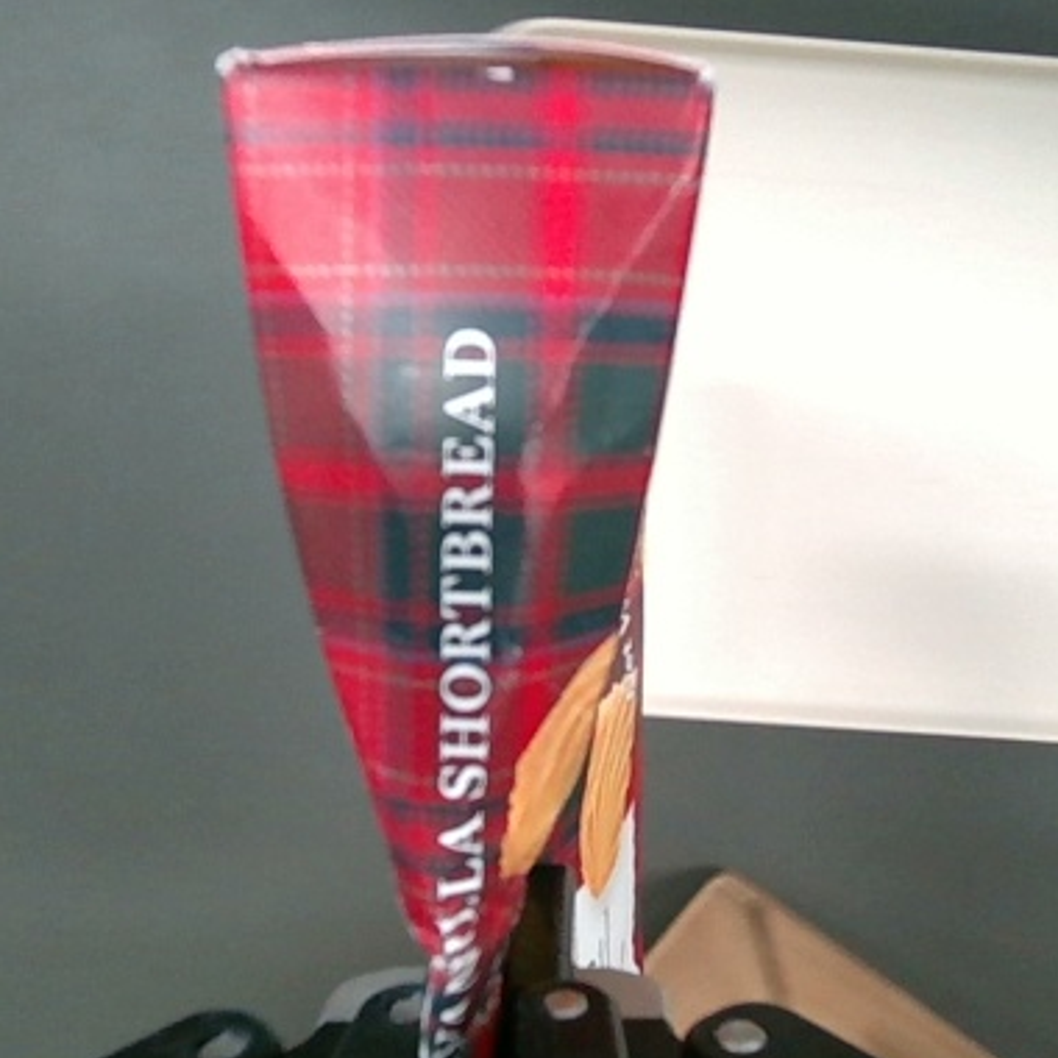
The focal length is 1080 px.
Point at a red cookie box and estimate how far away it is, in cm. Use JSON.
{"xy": [474, 485], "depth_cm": 8.8}
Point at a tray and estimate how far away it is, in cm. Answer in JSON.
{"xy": [1048, 388], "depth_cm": 42.7}
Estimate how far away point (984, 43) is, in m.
0.40
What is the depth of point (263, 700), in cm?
46.1
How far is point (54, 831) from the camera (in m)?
0.48
